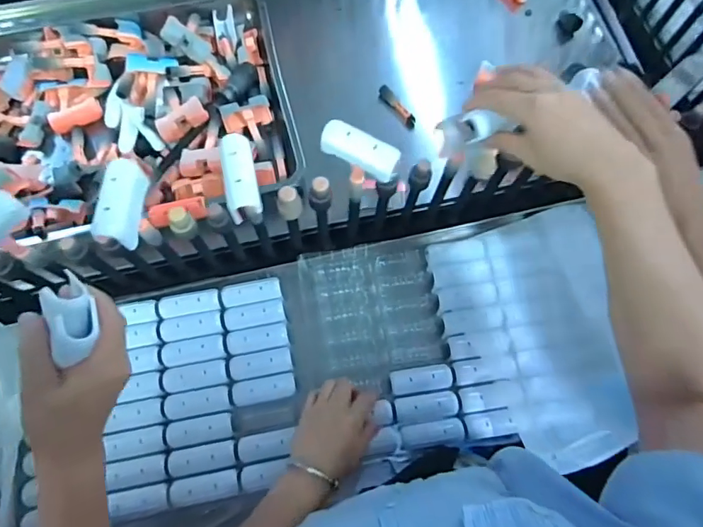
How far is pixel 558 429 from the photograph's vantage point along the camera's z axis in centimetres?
54.5

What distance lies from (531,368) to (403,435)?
7.06 inches

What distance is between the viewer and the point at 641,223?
0.38 m

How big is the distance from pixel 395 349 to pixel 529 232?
243 millimetres

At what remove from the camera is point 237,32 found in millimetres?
799

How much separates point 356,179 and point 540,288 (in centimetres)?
29.9

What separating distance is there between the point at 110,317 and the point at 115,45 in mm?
586

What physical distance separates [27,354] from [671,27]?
3.206 ft

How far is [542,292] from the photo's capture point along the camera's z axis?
24.59 inches

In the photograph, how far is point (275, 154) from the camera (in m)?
0.72

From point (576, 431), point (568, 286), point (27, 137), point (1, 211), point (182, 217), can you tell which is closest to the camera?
point (1, 211)

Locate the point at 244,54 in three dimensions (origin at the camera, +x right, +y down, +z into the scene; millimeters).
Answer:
(-179, -349, 785)

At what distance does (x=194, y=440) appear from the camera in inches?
21.61

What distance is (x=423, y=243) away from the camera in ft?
2.13

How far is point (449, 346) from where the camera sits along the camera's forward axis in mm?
603

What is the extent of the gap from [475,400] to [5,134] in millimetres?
791

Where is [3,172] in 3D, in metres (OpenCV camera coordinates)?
(-0.488, -0.128, 0.655)

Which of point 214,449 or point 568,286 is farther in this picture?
point 568,286

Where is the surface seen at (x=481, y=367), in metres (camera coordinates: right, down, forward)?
(0.159, 0.127, 0.580)

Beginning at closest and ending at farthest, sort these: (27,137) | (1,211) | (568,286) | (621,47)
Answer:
(1,211), (568,286), (27,137), (621,47)

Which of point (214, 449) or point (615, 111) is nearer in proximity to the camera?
point (615, 111)

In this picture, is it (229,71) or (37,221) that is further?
(229,71)

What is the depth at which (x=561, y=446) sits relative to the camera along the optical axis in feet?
1.73
